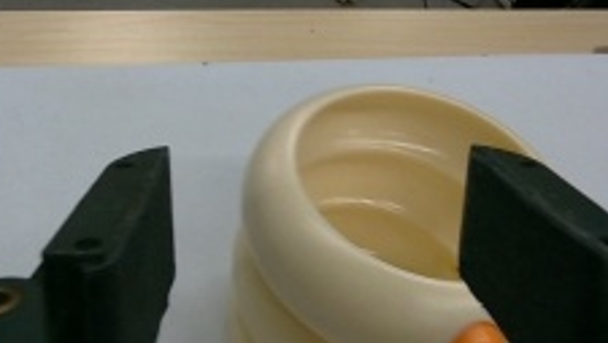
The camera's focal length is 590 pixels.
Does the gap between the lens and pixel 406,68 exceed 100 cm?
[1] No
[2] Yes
1
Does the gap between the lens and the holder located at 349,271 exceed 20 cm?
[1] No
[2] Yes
1
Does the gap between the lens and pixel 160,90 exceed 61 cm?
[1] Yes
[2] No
2
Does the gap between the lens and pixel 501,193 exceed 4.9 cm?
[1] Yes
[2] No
1
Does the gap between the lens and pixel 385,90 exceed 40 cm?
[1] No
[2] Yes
1
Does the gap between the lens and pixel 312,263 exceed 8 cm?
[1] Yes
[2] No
1
